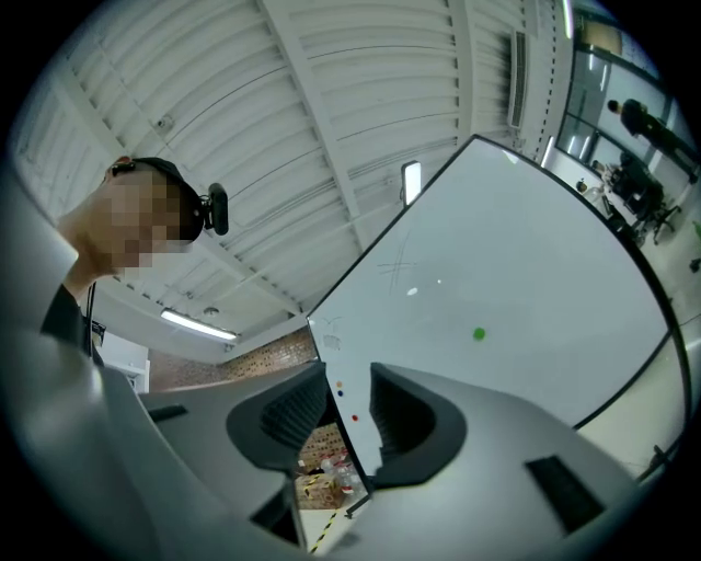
| the spot at pixel 333,180 camera depth | 159 cm |
| green magnet visible | yes |
